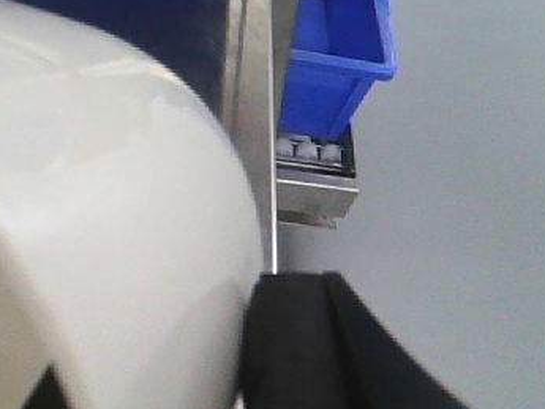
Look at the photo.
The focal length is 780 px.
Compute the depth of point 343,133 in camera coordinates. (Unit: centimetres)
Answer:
It's roughly 108 centimetres from the lens.
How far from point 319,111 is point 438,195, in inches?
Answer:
They're about 14 inches apart.
